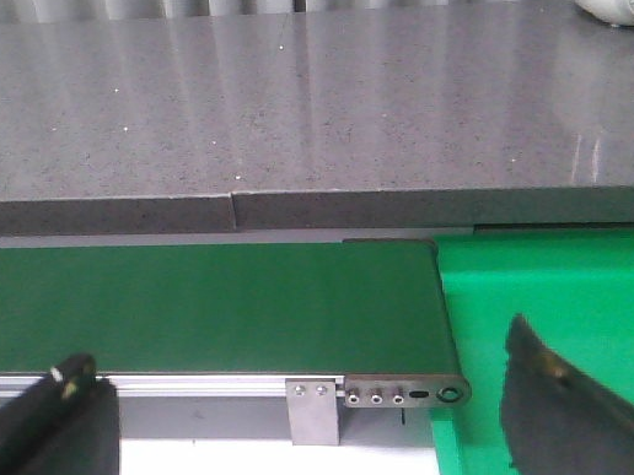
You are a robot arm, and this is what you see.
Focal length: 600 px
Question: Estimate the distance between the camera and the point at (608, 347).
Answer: 50.6 centimetres

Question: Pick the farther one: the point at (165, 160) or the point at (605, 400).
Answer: The point at (165, 160)

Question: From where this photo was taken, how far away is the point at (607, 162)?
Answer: 56.6 centimetres

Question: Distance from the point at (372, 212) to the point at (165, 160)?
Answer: 22.3 centimetres

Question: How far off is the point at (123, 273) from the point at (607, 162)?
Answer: 44.1 centimetres

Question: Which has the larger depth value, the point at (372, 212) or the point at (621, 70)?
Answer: The point at (621, 70)

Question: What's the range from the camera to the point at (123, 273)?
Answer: 49.7 centimetres

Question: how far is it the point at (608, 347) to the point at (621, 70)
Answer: 40.5 centimetres

